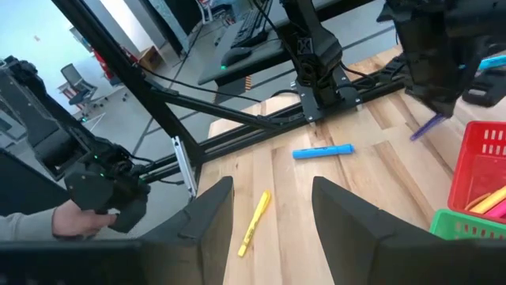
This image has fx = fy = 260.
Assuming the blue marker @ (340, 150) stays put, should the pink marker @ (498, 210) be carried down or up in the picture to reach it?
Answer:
up
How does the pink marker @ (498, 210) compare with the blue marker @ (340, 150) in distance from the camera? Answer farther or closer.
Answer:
closer
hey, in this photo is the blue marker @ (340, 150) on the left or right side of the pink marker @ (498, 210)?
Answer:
left
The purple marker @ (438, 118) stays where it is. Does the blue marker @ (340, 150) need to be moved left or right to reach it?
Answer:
right
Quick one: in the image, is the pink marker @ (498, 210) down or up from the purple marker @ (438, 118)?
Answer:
down
